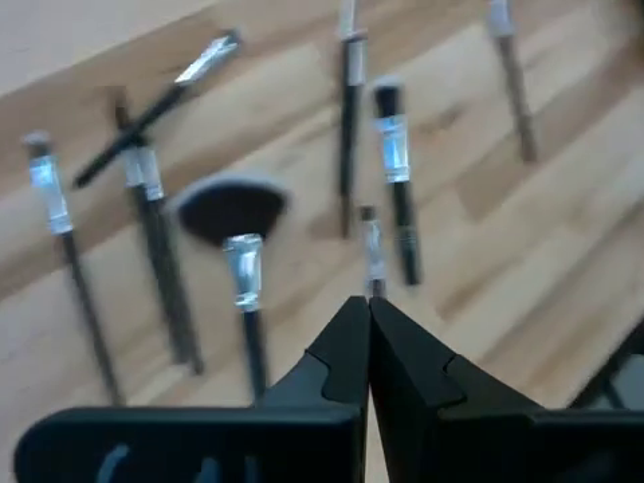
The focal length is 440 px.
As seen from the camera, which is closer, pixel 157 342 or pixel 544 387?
pixel 157 342

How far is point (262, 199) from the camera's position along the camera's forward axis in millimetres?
274

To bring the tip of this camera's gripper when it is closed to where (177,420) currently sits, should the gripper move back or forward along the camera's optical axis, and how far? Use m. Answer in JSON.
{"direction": "back", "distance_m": 0.075}

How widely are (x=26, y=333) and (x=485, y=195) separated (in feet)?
1.04

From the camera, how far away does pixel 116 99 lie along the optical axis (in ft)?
0.80

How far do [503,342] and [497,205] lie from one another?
111 mm

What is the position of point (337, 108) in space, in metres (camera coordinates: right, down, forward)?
(0.011, -0.090, 0.294)

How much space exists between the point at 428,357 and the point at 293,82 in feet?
0.81

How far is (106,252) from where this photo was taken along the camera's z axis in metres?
0.24

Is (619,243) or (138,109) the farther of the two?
(619,243)

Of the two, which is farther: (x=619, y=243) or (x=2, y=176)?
(x=619, y=243)

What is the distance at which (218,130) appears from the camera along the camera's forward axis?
0.868 feet

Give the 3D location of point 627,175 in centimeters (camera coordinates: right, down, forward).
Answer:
(29.3, -6.4, 40.6)

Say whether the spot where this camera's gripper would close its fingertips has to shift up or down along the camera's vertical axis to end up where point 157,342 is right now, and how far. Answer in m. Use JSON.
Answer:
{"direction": "down", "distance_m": 0.038}

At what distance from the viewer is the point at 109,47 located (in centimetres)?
24.4

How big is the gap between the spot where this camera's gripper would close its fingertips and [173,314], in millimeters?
176

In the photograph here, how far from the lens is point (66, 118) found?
0.772ft

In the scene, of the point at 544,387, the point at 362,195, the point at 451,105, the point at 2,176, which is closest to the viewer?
the point at 2,176

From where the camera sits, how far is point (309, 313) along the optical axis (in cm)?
28.4

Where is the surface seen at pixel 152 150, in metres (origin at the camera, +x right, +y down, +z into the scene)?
(-0.097, -0.052, 0.250)

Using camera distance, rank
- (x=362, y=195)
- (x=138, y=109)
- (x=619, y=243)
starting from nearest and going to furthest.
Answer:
(x=138, y=109), (x=362, y=195), (x=619, y=243)

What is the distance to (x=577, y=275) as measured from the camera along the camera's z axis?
0.38 meters

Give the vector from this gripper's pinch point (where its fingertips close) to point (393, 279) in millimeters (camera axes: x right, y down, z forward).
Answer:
(38, 7, 199)

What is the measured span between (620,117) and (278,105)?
0.34 m

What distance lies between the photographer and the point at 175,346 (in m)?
0.25

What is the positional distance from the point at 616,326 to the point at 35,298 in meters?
0.46

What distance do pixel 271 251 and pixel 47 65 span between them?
6.19 inches
